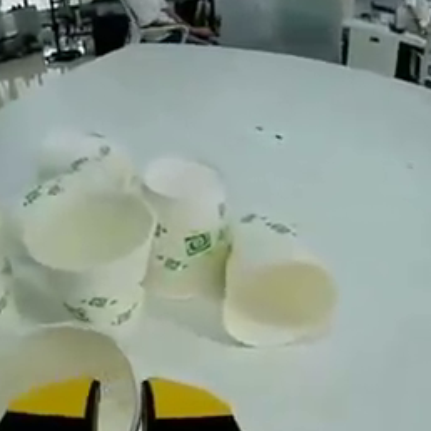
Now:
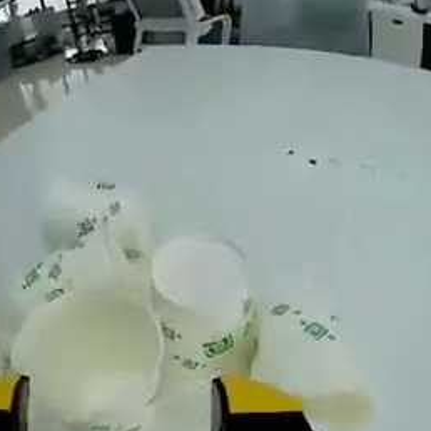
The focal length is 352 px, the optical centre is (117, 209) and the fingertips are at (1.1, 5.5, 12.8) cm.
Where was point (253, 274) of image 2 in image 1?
[228, 195]
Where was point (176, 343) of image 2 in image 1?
[161, 238]
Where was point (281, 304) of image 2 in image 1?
[250, 214]
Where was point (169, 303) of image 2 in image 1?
[159, 196]
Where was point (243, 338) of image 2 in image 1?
[218, 242]
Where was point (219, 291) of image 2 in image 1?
[202, 190]
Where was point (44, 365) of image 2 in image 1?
[52, 242]
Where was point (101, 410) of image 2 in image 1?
[103, 273]
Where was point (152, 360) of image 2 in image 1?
[145, 238]
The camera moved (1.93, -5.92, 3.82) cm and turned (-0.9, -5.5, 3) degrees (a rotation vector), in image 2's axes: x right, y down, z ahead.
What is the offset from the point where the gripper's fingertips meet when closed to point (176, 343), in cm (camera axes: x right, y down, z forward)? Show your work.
Same point in image 1: (161, 238)
Lens distortion: too large to triangulate
Estimated depth ≈ 18.4 cm
Right of the camera ≈ 3.3 cm
Down from the camera ≈ 7.5 cm
Offset = (right, down, depth) - fingertips = (3.3, 7.5, 18.4) - (1.1, 5.5, 12.8) = (2.2, 2.0, 5.6) cm
Is that point where the fingertips would close? no
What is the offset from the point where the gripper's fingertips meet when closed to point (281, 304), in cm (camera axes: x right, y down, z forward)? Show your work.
Same point in image 1: (250, 214)
Lens distortion: too large to triangulate
Estimated depth ≈ 18.2 cm
Right of the camera ≈ 9.5 cm
Down from the camera ≈ 5.5 cm
Offset = (right, down, depth) - fingertips = (9.5, 5.5, 18.2) - (1.1, 5.5, 12.8) = (8.4, 0.0, 5.4) cm
Is that point where the fingertips would close? no
